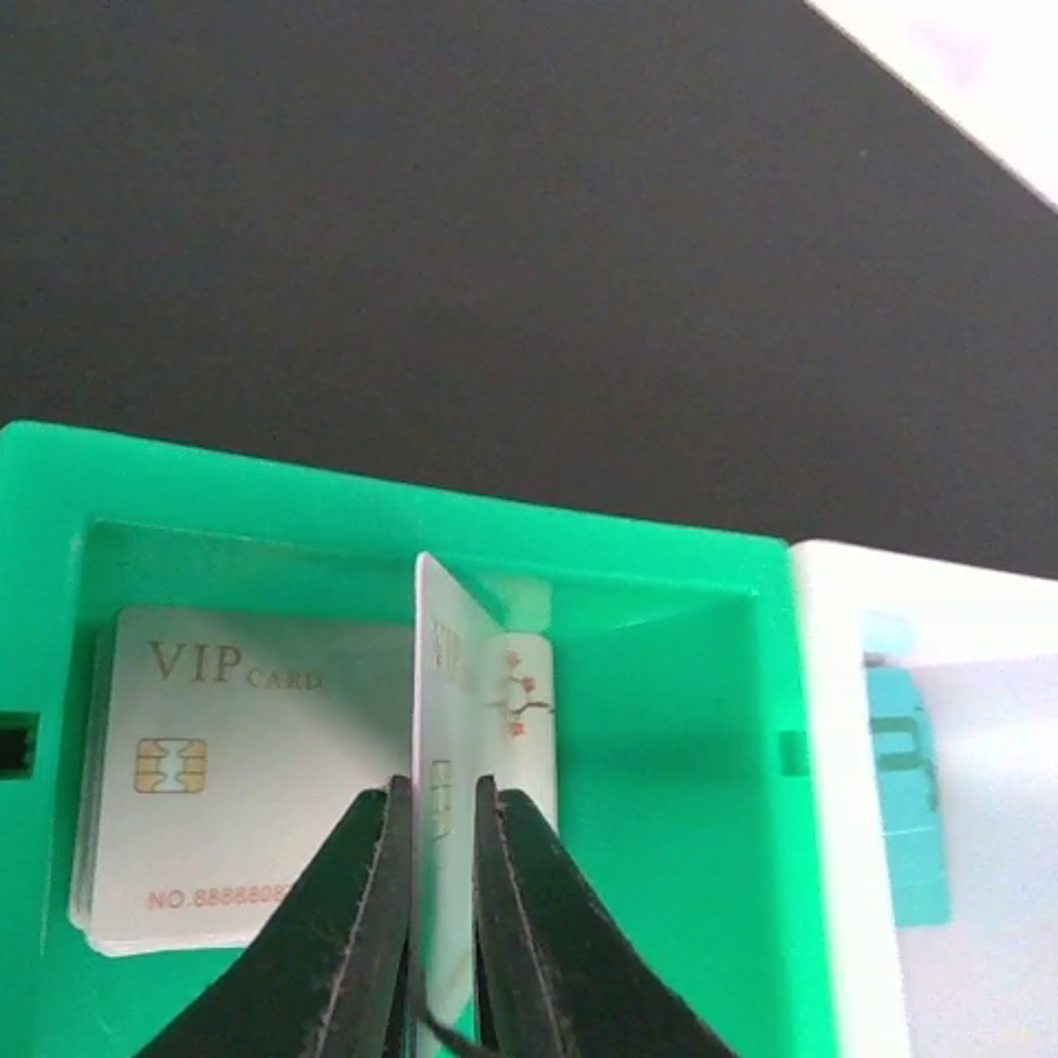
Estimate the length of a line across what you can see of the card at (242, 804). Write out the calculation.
True size ≈ 5.5 cm
Edges: (231, 945), (257, 615)
Size in pixels = √((257 − 231)² + (945 − 615)²) = 331 px
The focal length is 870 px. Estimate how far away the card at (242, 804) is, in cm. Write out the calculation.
Depth = focal length × true size ÷ size in pixels = 870 × 5.5 ÷ 331 = 14.5 cm
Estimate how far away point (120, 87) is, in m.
0.198
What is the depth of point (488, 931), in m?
0.068
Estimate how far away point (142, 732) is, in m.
0.141
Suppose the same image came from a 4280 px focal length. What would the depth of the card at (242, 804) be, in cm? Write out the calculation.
Depth = focal length × true size ÷ size in pixels = 4280 × 5.5 ÷ 331 = 71.1 cm
